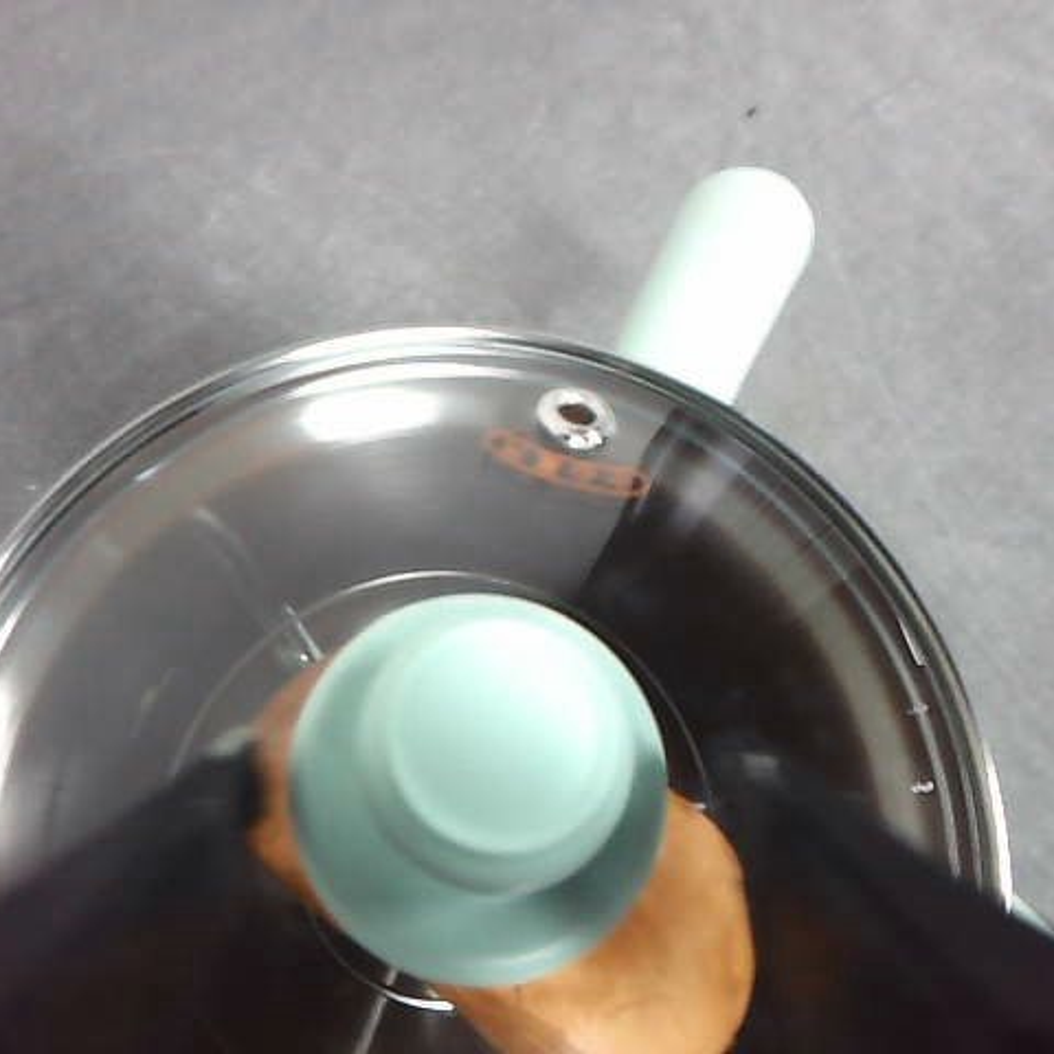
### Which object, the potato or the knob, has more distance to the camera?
the potato

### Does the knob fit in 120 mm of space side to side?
yes

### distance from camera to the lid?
111 mm

